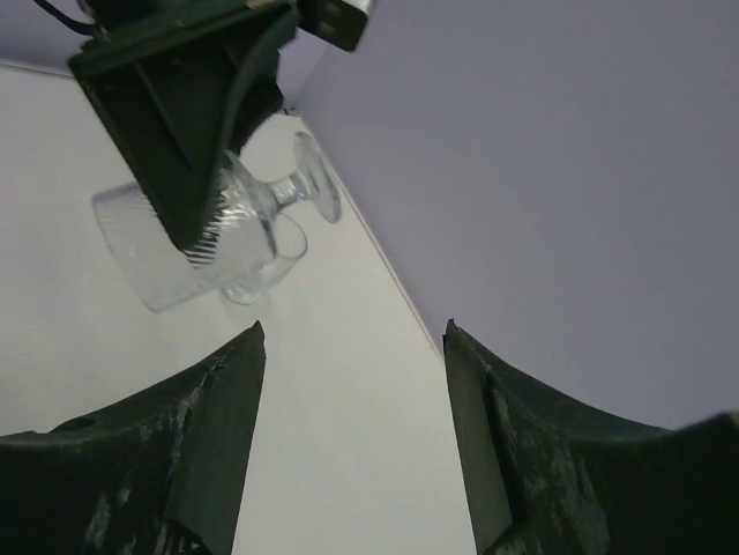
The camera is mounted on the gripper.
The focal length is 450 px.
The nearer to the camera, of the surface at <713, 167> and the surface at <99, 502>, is the surface at <99, 502>.
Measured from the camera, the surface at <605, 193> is 561 mm away.
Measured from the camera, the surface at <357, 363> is 627 mm away.
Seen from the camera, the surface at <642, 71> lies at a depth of 518 mm.
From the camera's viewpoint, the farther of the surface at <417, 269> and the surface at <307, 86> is the surface at <307, 86>.
